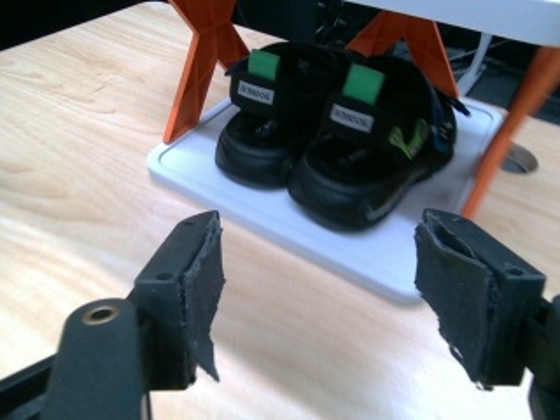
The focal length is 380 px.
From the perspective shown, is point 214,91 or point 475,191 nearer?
point 475,191

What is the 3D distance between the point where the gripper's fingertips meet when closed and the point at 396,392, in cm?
13.6

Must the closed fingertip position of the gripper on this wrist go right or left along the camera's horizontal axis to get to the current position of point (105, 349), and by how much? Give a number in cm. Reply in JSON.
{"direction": "left", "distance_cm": 3.7}

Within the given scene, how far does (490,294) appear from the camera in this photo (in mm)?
71

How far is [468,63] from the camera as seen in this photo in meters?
1.950

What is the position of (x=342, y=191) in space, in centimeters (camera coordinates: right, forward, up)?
(4.1, 24.8, 1.2)

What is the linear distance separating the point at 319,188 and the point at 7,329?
20.2 centimetres

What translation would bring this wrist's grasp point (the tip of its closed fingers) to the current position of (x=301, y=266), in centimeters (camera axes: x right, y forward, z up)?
(0.3, 14.3, -3.2)

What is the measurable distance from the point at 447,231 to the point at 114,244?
234 mm

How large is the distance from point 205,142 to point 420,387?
0.803 feet

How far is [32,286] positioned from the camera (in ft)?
0.787

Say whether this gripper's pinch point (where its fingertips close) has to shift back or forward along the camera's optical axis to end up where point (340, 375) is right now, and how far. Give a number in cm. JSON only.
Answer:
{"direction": "forward", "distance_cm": 9.4}

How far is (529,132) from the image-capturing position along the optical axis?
14.73 inches

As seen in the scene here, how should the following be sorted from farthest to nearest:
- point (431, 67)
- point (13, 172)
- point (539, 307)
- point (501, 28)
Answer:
point (431, 67)
point (13, 172)
point (501, 28)
point (539, 307)

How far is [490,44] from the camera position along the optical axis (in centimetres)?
181.2

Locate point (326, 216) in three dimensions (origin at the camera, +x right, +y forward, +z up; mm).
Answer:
(32, 257, -4)

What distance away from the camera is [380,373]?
0.680 feet

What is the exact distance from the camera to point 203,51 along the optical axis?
311mm

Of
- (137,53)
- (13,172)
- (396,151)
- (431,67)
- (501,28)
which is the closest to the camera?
(501,28)

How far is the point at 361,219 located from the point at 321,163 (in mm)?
47

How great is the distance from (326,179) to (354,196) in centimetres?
2.2

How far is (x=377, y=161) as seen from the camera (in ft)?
0.856

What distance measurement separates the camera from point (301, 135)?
28.7 centimetres

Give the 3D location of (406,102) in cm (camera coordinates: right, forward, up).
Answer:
(8.7, 25.8, 7.4)

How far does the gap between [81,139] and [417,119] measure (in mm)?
286

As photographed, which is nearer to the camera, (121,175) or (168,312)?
(168,312)
